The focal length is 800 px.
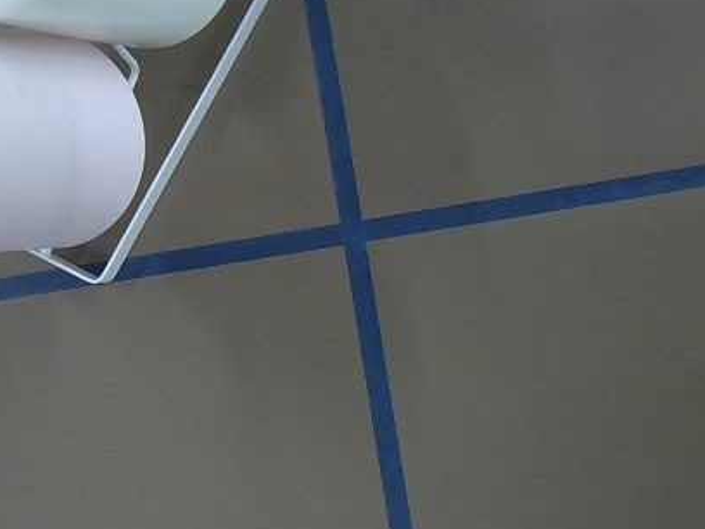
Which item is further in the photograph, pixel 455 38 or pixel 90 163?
pixel 455 38

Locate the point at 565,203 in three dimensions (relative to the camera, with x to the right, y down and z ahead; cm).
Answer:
(9.6, -2.8, 35.8)

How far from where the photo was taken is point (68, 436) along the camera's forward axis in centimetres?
36.9

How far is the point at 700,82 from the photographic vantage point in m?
0.354

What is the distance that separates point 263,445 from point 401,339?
7.8cm

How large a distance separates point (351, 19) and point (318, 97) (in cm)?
3.9

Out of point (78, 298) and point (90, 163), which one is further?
point (78, 298)

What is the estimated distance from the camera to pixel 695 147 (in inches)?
13.95

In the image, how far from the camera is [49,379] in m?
0.370

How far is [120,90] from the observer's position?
0.265 metres

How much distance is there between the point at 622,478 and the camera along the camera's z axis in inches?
14.00

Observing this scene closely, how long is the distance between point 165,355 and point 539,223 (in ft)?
0.587

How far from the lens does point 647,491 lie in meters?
0.355

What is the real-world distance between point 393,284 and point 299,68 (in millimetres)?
107

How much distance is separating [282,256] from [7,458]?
154 millimetres

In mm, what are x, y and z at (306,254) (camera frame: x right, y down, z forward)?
(-21, -4, 364)

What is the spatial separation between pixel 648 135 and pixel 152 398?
0.252 metres

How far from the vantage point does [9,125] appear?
8.65 inches

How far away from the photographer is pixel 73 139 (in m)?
0.240

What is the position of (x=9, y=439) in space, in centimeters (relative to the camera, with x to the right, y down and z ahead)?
(-15.4, 7.9, 37.0)
